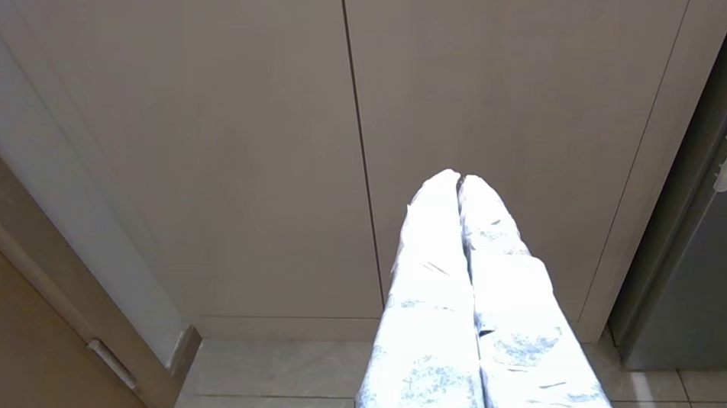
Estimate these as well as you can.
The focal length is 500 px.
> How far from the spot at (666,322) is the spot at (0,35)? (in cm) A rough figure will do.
123 cm or so.
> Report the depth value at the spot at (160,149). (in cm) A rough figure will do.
That's 88 cm.
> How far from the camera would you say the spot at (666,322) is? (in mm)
Roughly 945 mm from the viewpoint.
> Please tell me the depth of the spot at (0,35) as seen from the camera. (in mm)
Close to 747 mm.
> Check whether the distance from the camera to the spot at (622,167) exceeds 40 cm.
Yes.
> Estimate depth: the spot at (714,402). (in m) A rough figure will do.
1.02 m from the camera.
